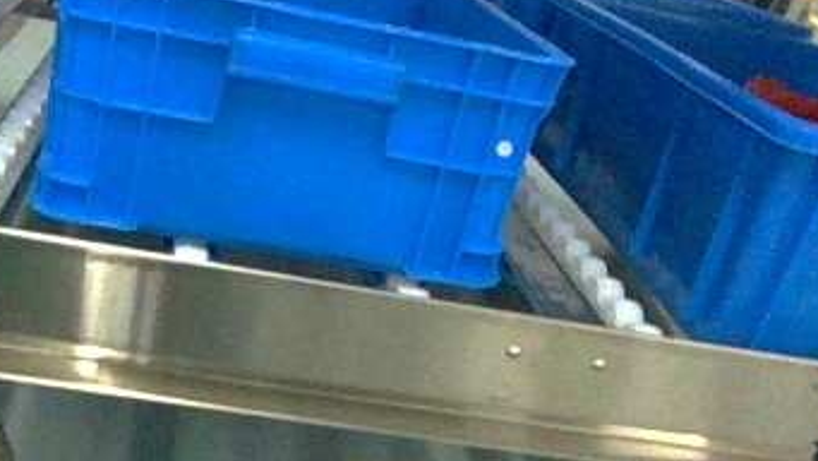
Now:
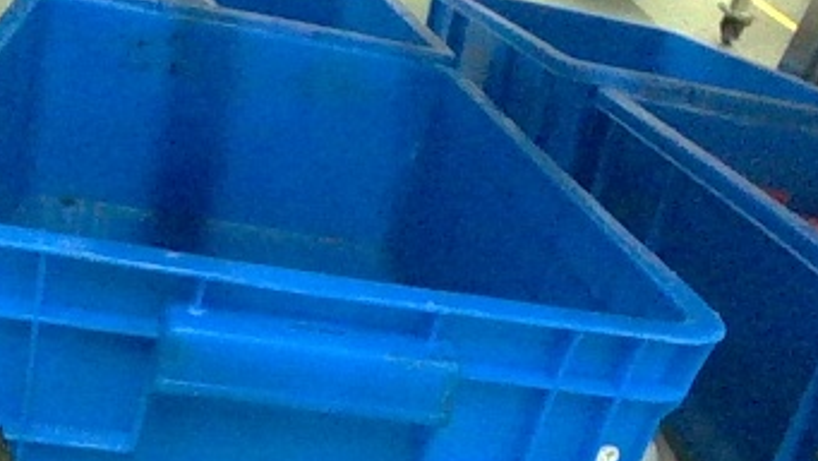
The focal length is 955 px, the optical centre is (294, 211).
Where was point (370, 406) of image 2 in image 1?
[353, 89]
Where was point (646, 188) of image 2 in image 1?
[580, 54]
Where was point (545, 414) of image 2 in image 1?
[461, 110]
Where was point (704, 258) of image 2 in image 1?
[613, 92]
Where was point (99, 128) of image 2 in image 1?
hidden
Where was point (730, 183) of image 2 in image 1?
[629, 32]
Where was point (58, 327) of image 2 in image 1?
[173, 37]
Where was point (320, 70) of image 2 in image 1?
out of view
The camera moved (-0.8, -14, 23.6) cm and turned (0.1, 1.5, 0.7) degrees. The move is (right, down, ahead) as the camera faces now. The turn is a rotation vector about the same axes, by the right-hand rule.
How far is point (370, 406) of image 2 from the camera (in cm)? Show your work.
Same point in image 1: (353, 89)
Lens distortion: small
Corrected for the turn = (353, 89) rotated by (-0.1, -1.5, -0.7) degrees = (326, 90)
Shift in y = 90 - 406 = -316 px
Pixels from centre = 90 - 211 = -121 px
Depth = (focal length × move down - pixels from centre × move ahead) / shift = (955 × (-14) - (-121) × 23.6) / (-316) = (-13370 - (-2855.6)) / (-316) = -10514.4 / (-316) = 33.3 cm
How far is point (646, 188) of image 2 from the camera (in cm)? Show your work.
Same point in image 1: (580, 54)
Lens distortion: small
Corrected for the turn = (580, 54) rotated by (-0.1, -1.5, -0.7) degrees = (551, 54)
Shift in y = 54 - 188 = -134 px
Pixels from centre = 54 - 211 = -157 px
Depth = (focal length × move down - pixels from centre × move ahead) / shift = (955 × (-14) - (-157) × 23.6) / (-134) = (-13370 - (-3705.2)) / (-134) = -9664.8 / (-134) = 72.1 cm
